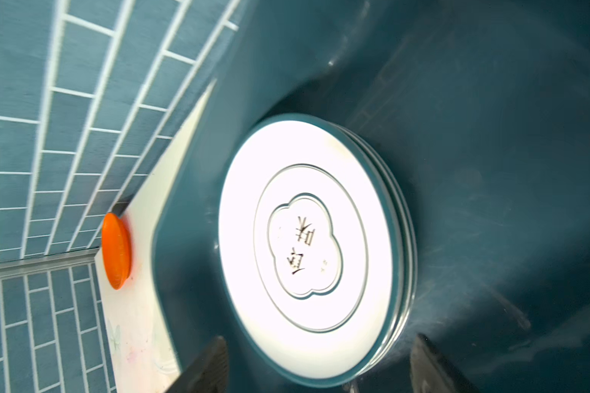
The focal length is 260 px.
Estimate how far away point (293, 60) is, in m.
0.19
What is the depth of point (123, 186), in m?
0.51
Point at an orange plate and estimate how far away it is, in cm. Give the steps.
Location: (114, 243)
Edge pixels: (112, 213), (120, 287)
Apparent size = sqrt((120 - 112)^2 + (287 - 213)^2) = 74 px
Actual size: about 14.5 cm
Depth = focal length * actual size / apparent size = 260 * 14.5 / 74 = 50.9 cm
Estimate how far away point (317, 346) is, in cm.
18.5
